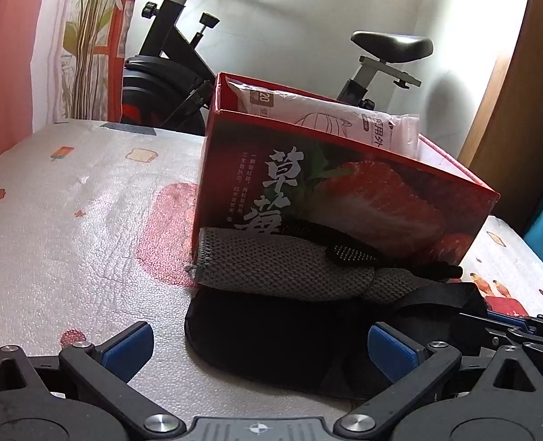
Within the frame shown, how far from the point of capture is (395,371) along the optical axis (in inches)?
3.93

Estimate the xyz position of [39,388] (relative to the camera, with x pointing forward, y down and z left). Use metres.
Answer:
(0.058, 0.039, 0.056)

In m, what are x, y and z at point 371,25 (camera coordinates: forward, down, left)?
(1.044, -0.730, -0.373)

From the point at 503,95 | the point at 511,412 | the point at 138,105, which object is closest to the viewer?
the point at 511,412

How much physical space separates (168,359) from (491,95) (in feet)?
2.743

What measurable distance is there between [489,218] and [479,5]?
2.067 feet

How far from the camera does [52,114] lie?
46.9 centimetres

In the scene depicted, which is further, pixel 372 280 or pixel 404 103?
pixel 404 103

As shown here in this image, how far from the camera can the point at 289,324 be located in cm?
23.7

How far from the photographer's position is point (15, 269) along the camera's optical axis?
0.676ft

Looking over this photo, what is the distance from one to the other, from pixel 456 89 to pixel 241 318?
90.0 cm

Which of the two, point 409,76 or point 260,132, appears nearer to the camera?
point 260,132

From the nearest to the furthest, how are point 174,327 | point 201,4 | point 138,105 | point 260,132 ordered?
point 174,327
point 260,132
point 138,105
point 201,4

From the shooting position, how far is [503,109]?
61.9 centimetres

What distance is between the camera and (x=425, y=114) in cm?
94.1

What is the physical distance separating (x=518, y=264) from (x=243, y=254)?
541mm

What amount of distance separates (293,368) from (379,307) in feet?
0.298

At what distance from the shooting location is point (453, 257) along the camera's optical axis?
337 mm

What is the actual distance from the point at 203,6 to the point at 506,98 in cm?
99.3

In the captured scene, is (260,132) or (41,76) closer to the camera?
(260,132)

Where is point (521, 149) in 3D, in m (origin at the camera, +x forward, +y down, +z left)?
(0.666, -0.196, -0.645)

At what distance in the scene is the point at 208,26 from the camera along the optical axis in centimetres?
79.4

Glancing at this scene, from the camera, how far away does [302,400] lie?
0.628 feet
